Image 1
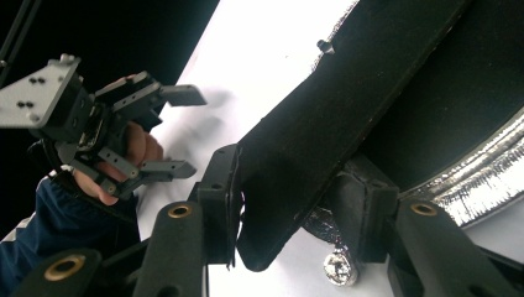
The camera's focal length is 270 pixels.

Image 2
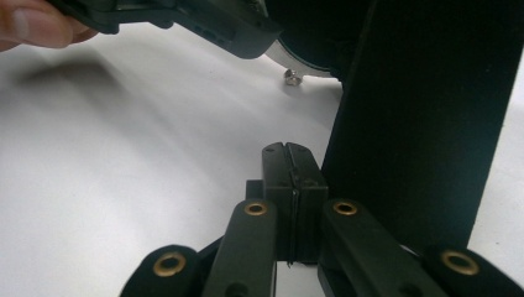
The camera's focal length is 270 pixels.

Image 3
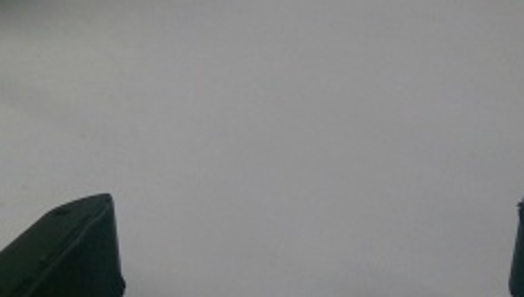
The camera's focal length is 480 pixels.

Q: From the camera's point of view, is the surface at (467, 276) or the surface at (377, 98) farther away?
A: The surface at (377, 98).
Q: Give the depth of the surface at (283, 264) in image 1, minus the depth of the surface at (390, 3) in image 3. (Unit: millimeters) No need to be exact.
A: -196 mm.
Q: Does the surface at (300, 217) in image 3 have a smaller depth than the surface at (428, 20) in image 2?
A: No.
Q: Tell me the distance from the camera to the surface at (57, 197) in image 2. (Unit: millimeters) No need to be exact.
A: 131 mm.
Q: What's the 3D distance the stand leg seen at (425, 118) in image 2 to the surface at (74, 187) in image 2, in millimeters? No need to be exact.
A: 164 mm.
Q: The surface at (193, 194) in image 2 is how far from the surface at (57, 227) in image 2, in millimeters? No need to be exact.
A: 62 mm.
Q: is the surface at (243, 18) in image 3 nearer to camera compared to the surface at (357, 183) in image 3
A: No.
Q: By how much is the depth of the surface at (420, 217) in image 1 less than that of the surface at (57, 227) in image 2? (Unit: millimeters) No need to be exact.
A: 62 mm.
